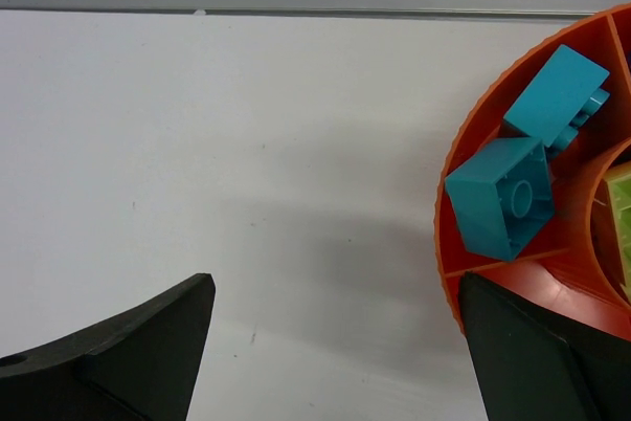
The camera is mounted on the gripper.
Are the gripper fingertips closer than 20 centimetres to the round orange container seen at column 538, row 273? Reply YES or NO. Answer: YES
